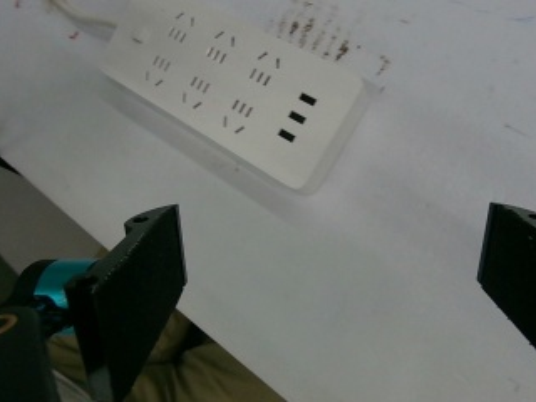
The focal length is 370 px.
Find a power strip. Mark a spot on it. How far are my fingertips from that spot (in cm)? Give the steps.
Where the fingertips would meet: pixel (321, 221), depth ≈ 11.2 cm
Power strip: pixel (273, 103), depth ≈ 25.2 cm
Forward = object depth - fingertip depth = 25.2 - 11.2 = 14.0 cm
Right of the fingertips ≈ -2.2 cm
Down from the fingertips ≈ -7.4 cm
Straight-line distance = √(forward² + right² + down²) = √(14.0² + (-2.2)² + (-7.4)²) = 16.0 cm
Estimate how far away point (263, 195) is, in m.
0.279
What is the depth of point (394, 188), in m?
0.249
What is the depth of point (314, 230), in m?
0.264
